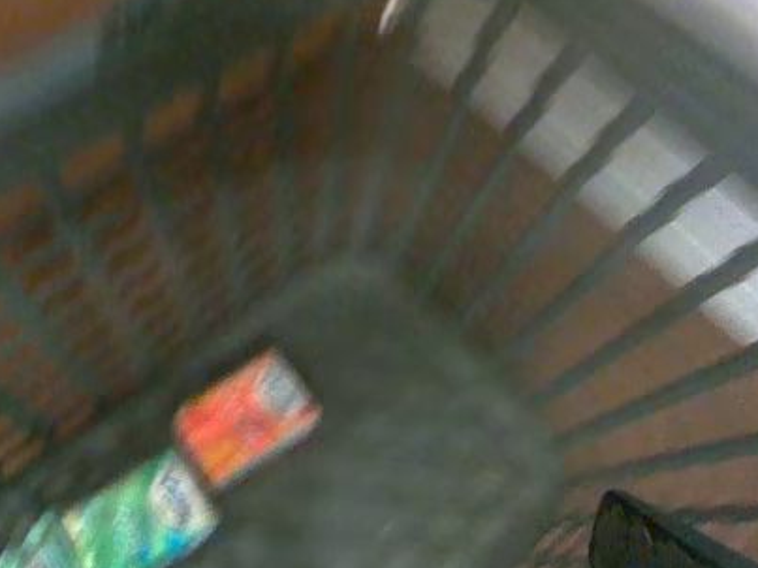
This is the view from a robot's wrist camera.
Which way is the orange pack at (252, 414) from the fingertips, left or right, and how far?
About 0.027 m to the left, I think.
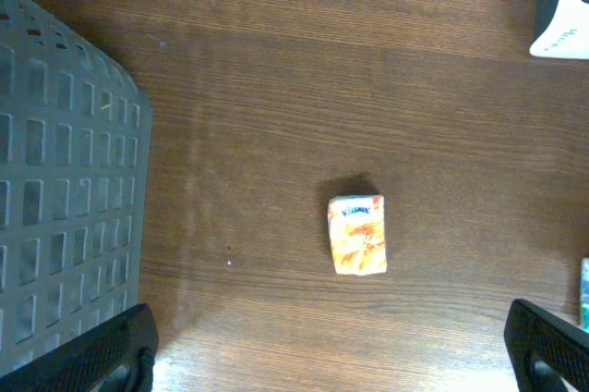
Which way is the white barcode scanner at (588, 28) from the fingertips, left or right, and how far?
About 0.221 m to the right, I think.
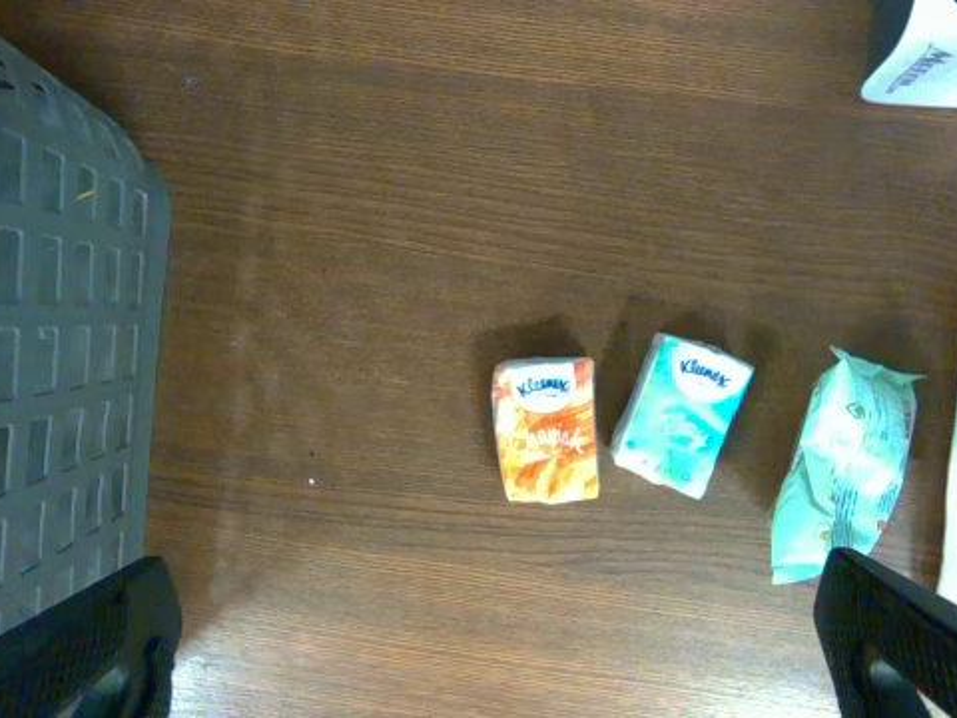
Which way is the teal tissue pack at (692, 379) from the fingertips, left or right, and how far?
About 0.099 m to the right, I think.
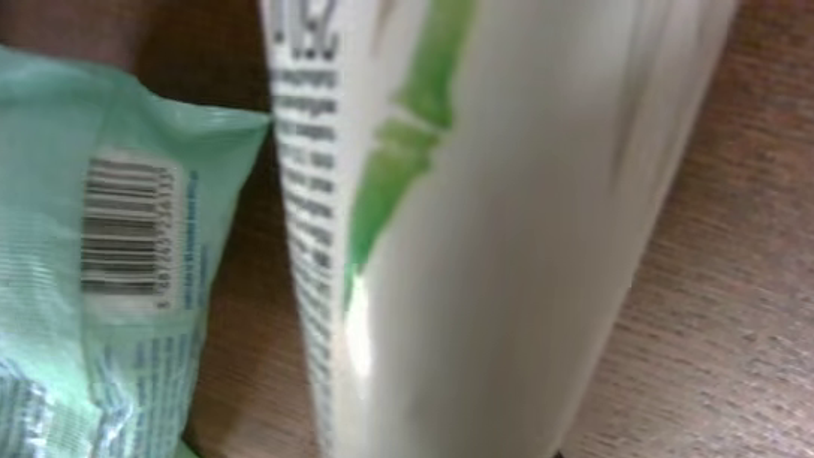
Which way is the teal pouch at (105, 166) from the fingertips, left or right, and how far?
About 0.054 m to the left, I think.
